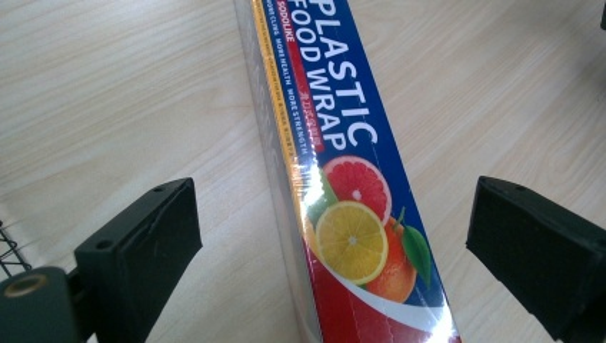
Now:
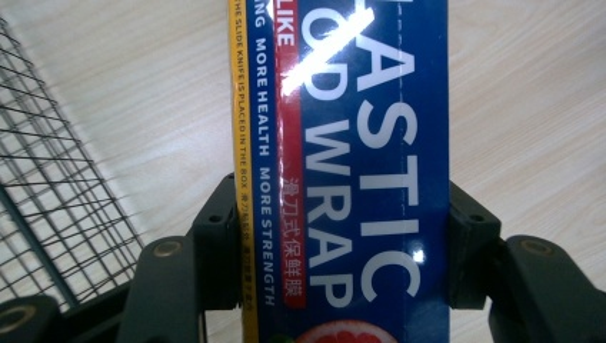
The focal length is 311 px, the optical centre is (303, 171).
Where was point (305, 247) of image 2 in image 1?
moved
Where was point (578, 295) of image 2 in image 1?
on the gripper
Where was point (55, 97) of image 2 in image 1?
out of view
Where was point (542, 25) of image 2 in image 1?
[437, 16]
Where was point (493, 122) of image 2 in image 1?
[428, 92]
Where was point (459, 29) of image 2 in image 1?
[371, 23]
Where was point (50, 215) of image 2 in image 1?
out of view
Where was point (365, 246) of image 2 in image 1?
moved
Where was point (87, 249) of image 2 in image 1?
out of view
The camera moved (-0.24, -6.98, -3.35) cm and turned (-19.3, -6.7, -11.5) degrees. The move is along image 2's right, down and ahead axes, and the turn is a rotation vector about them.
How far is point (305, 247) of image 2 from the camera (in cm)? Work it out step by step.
In image 1: it moved, so can't triangulate
Depth by eye ≈ 6.4 cm
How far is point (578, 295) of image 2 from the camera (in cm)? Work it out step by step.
In image 1: it moves with the camera, so can't triangulate
Depth by eye ≈ 5.3 cm
